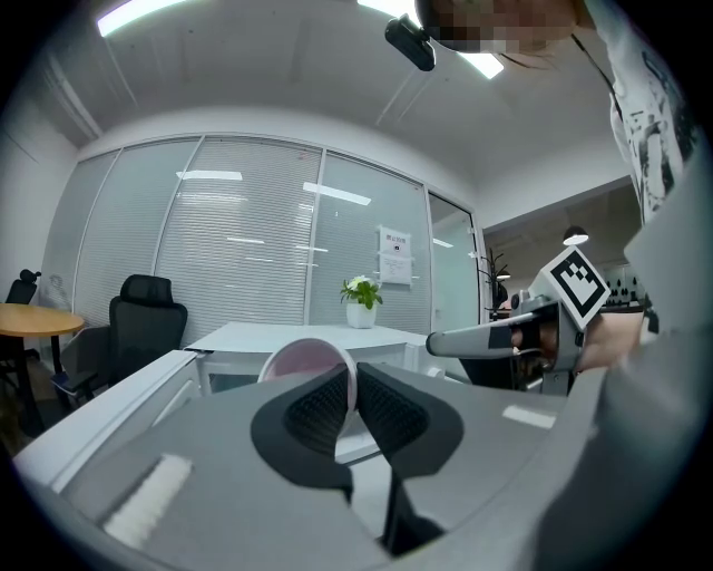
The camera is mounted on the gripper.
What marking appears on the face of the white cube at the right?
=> It bears a black and white square marker pattern resembling a fiducial tag.
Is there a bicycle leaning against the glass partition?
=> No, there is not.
The cup @ 300,360 and the spot at pixel 488,252: how much farther off is the second one (centimeters)?
=> 190 cm
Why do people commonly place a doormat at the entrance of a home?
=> A doormat allows people to wipe dirt and moisture from their shoes before entering.
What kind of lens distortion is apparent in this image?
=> Wide-angle fisheye distortion
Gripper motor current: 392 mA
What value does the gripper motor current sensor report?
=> The gripper motor current sensor reports 392 mA.
Distance from the spot at pixel 397,158 to the cup @ 300,360 (centimeters)?
=> 211 cm
